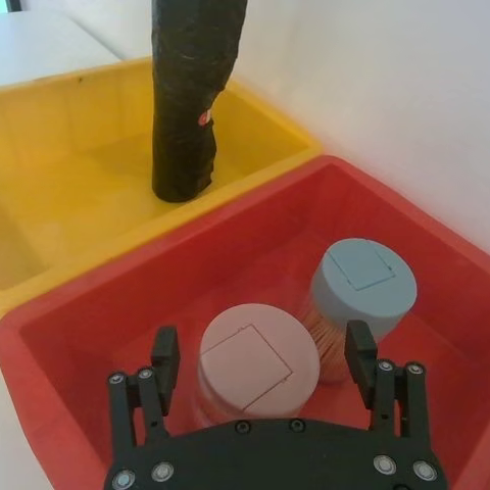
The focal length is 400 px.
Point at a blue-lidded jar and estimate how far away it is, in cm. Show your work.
Pixel: (364, 285)
Edge pixels: (313, 275), (381, 338)
Size in the image = sqrt((381 - 313)^2 + (338 - 275)^2) = 93 px
Actual size: about 4.6 cm
Depth = focal length * actual size / size in the image = 400 * 4.6 / 93 = 19.8 cm
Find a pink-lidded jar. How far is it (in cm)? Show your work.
Pixel: (249, 369)
Edge pixels: (208, 326), (311, 394)
Size in the image = sqrt((311 - 208)^2 + (394 - 326)^2) = 123 px
Actual size: about 4.8 cm
Depth = focal length * actual size / size in the image = 400 * 4.8 / 123 = 15.6 cm
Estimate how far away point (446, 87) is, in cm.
25.8
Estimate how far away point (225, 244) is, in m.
0.249
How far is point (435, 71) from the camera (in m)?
0.259
